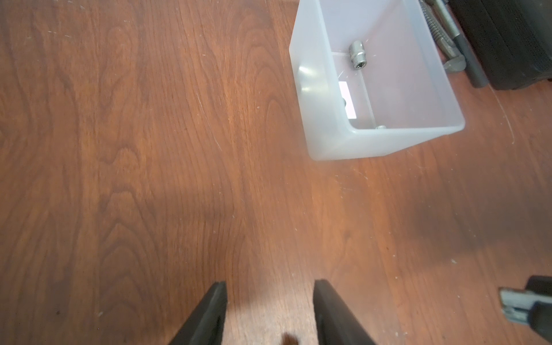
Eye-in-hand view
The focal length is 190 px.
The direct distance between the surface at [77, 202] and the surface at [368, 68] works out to 30 cm.
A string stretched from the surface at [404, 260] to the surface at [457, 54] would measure 30 cm.
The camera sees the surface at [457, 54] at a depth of 28 cm.
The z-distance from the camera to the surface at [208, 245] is 15 cm.
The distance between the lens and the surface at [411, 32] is 18 cm.
